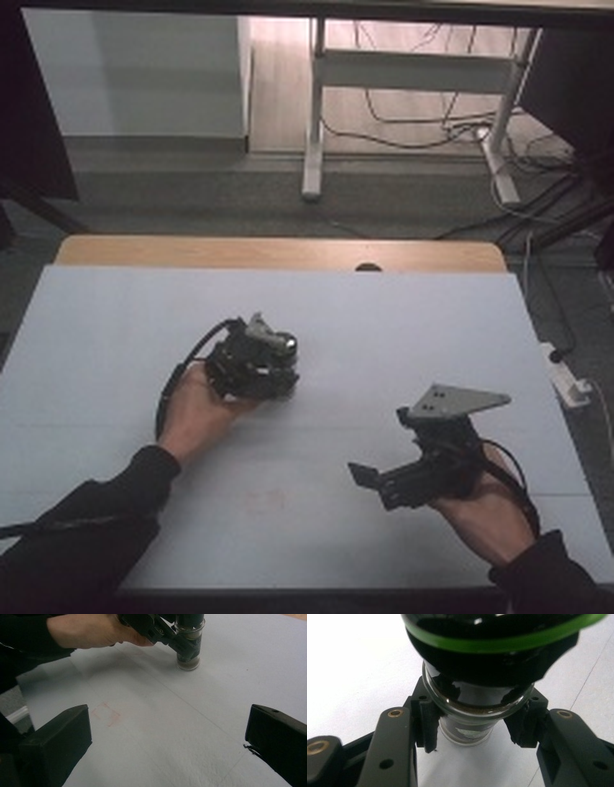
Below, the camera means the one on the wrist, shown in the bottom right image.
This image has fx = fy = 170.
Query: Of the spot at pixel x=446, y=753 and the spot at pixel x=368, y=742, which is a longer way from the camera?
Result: spot at pixel x=446, y=753
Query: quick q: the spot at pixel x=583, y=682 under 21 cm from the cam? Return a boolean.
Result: true
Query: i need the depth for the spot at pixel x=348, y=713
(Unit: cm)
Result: 13.4
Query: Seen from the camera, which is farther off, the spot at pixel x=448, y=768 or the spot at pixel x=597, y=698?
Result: spot at pixel x=597, y=698
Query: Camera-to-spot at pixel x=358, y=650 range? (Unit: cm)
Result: 15.7
